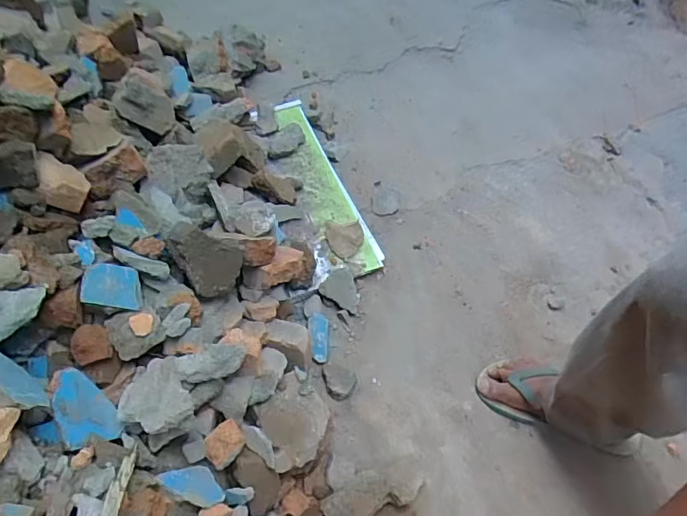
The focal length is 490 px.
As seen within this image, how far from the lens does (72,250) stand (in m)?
0.646

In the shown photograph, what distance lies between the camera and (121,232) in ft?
2.252

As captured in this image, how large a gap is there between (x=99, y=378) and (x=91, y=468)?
10.8 centimetres

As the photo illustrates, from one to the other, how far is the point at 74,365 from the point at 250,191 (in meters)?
0.520

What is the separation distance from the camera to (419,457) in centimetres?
82.1

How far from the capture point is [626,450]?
81.5 centimetres

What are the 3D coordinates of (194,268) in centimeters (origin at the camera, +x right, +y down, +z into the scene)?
(-21.9, 1.6, 71.5)

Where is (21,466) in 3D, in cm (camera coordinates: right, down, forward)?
(-34.9, 22.6, 52.8)

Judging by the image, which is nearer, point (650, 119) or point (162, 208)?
point (162, 208)

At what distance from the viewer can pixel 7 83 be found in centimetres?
74.8

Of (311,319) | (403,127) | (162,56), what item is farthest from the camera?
(403,127)

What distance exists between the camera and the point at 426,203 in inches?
45.01

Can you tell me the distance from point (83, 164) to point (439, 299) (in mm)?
689

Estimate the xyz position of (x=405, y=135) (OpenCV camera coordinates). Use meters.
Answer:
(0.158, -0.313, 1.244)

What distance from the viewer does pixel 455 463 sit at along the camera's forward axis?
819 millimetres

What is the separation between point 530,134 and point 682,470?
80.5 cm

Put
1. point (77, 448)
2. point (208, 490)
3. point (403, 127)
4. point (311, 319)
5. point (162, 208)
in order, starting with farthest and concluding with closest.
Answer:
point (403, 127), point (311, 319), point (162, 208), point (208, 490), point (77, 448)

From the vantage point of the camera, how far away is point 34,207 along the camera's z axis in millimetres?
637

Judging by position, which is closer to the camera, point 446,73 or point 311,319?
point 311,319

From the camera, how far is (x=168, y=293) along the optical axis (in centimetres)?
72.4

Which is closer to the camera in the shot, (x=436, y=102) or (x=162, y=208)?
(x=162, y=208)

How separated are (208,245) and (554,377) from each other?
0.623m

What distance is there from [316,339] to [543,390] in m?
0.412
